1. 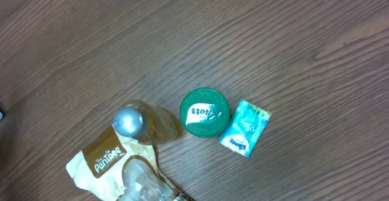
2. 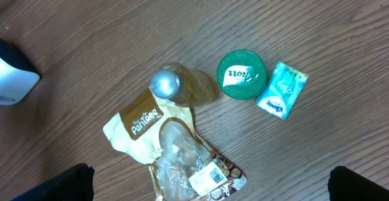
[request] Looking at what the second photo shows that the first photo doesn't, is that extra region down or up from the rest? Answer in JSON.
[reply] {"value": "down"}
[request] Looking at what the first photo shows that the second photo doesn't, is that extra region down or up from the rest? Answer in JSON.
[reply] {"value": "up"}
